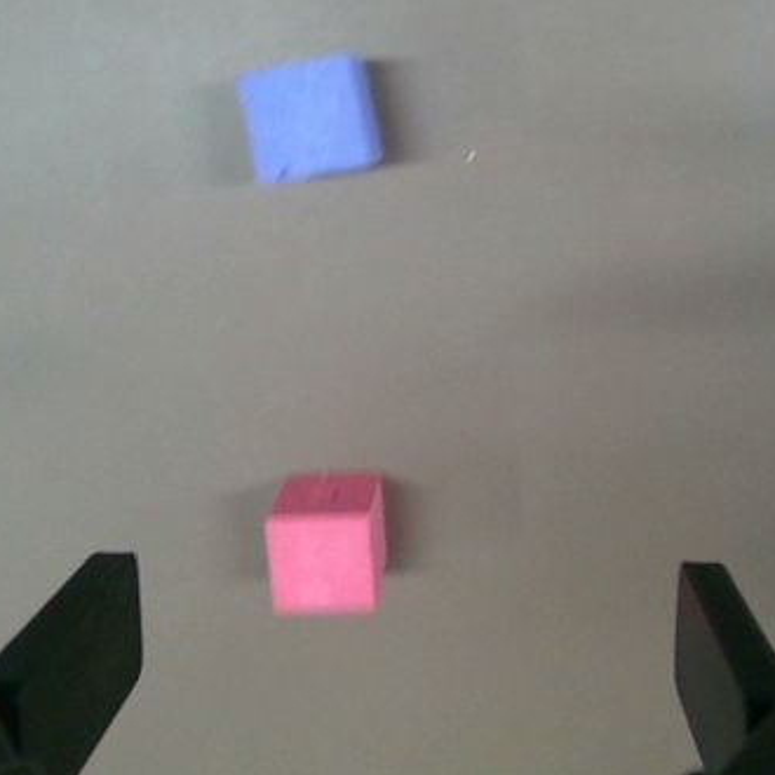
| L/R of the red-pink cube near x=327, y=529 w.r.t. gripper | Left. |
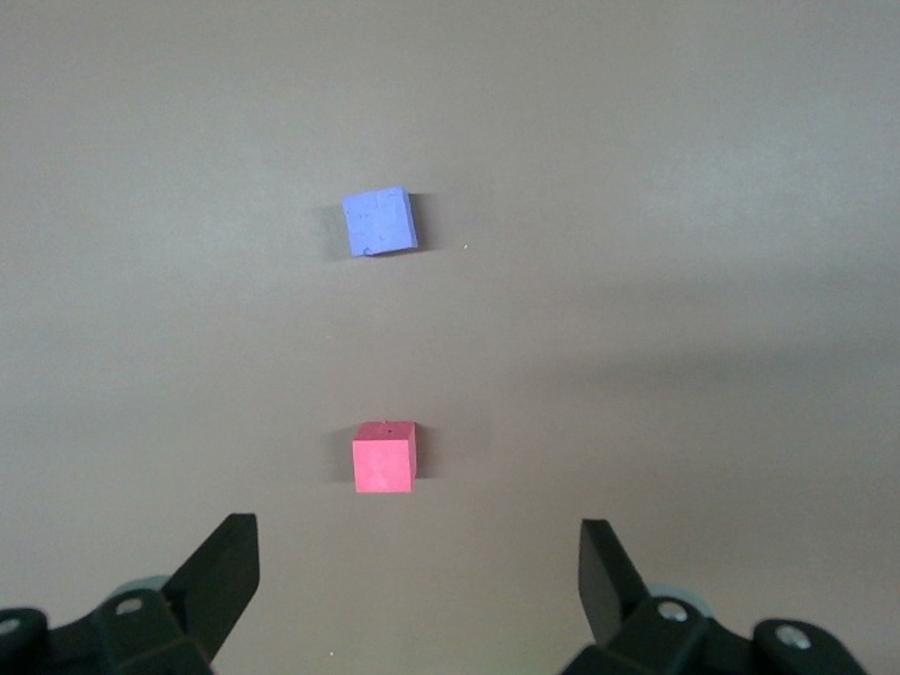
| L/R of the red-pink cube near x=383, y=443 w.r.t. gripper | Left. |
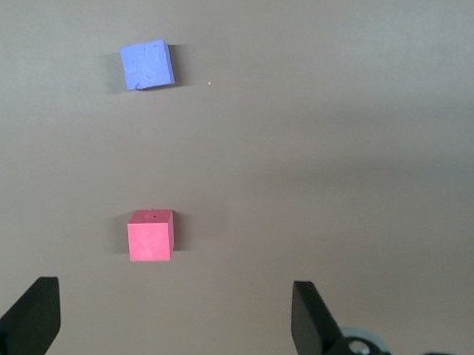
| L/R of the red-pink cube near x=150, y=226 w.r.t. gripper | Left. |
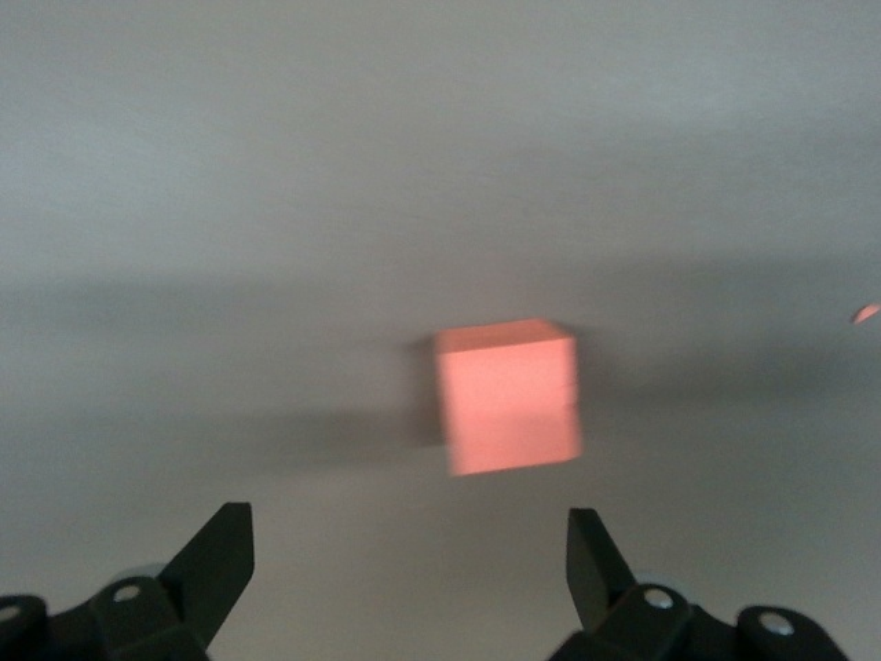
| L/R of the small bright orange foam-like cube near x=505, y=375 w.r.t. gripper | Right. |
